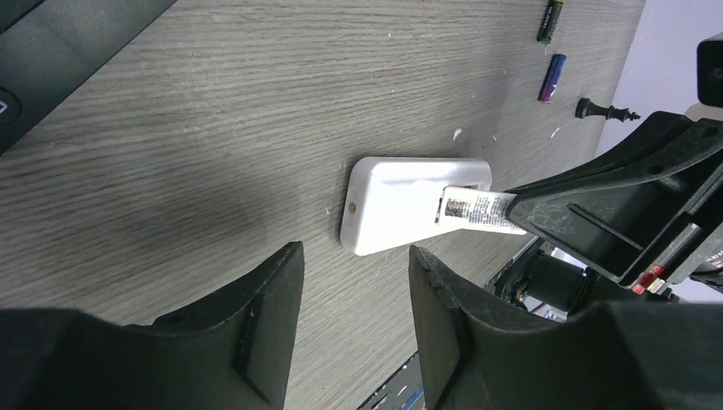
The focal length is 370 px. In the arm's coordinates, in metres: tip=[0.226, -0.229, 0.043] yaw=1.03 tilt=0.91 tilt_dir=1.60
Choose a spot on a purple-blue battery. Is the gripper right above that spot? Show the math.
Purple-blue battery: at (548, 90)
Going straight down, the gripper lands at: (304, 227)
Error right in the picture ~ 0.276 m
Error up in the picture ~ 0.035 m
Picture right, in the arm's axes = (cos(yaw), sin(yaw)) = (cos(1.03), sin(1.03)) = (0.515, 0.857)
Picture up, in the arm's axes = (-sin(yaw), cos(yaw)) = (-0.857, 0.515)
Move = error right * picture right + error up * picture up = 0.276 * (0.515, 0.857) + 0.035 * (-0.857, 0.515) = (0.112, 0.255) m
New position = tip + move = (0.226, -0.229) + (0.112, 0.255) = (0.338, 0.026) m
Distance to move = sqrt(0.112**2 + 0.255**2) = 0.279 m
Lined up (within 0.02 m)? 0.279 >= 0.02, so no
